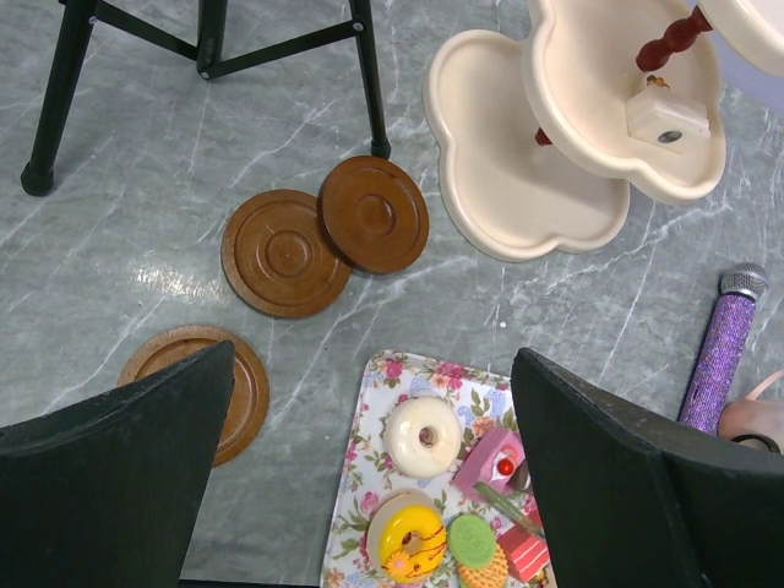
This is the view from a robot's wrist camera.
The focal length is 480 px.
Is the white doughnut at <423, 435>'s width under 10 cm?
yes

Depth to the purple glittery microphone, please. Tell me briefly.
Around 59.8 cm.

camera to the white doughnut at <423, 435> distance pls
Tell me briefly.
It's 42.4 cm away.

distance from the purple glittery microphone at <744, 284> to the black tripod leg at <80, 18>? Tell me briefly.
~71.2 cm

